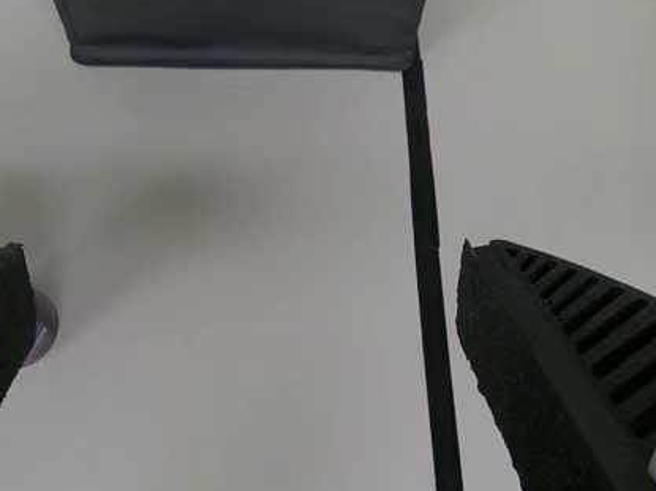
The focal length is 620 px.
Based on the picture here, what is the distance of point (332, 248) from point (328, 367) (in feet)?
0.291

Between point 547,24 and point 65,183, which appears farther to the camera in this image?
point 547,24

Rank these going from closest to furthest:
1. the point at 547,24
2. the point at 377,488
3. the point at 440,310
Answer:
the point at 377,488
the point at 440,310
the point at 547,24

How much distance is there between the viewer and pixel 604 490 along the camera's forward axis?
2.66 inches

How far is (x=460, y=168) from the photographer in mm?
502

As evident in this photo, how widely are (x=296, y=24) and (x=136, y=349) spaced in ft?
0.922

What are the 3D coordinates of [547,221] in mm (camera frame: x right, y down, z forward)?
(169, -19, 488)

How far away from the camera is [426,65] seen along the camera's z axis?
0.540m

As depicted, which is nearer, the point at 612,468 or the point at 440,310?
the point at 612,468

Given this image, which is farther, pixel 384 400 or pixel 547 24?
pixel 547 24

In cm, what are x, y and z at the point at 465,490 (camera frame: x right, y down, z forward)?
(8.8, 15.7, 40.9)

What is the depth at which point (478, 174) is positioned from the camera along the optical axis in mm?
501

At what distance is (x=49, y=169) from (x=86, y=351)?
0.501 feet

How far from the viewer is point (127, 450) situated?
0.402 m

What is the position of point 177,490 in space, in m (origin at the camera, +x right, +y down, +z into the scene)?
(-0.096, 0.156, 0.395)

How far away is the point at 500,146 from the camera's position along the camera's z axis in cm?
51.2

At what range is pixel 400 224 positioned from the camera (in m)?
0.479

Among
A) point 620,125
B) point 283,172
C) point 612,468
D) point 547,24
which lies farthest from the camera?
point 547,24

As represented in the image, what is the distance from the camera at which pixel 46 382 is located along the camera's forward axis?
1.359 ft

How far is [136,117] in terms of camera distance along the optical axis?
19.72 inches

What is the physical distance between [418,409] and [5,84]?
423 mm

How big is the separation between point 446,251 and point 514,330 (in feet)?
1.261

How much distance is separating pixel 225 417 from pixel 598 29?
0.469m
